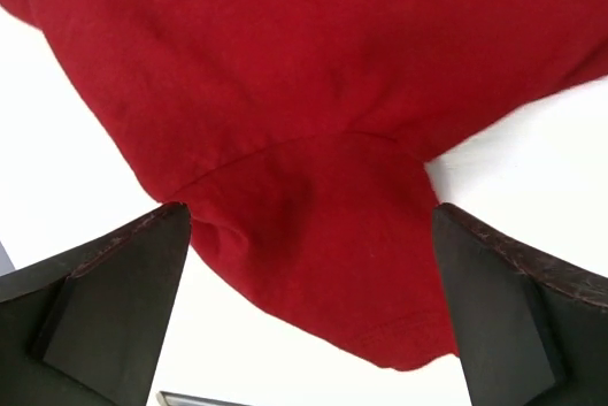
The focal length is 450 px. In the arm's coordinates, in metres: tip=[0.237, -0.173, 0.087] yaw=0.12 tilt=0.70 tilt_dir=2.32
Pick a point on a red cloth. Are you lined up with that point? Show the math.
Red cloth: pixel (279, 44)
Spot straight below the gripper: (379, 149)
Offset right in the picture ≈ -0.053 m
Offset up in the picture ≈ 0.046 m
Picture right, in the arm's axes = (cos(yaw), sin(yaw)) = (cos(0.12), sin(0.12)) = (0.993, 0.120)
Picture up, in the arm's axes = (-sin(yaw), cos(yaw)) = (-0.120, 0.993)
Move = offset right * picture right + offset up * picture up = -0.053 * (0.993, 0.120) + 0.046 * (-0.120, 0.993) = (-0.058, 0.039) m
New position = tip + move = (0.237, -0.173) + (-0.058, 0.039) = (0.179, -0.134) m
Distance to move = sqrt((-0.058)^2 + 0.039^2) = 0.070 m
Lined up (within 0.02 m)? 0.070 >= 0.02, so no
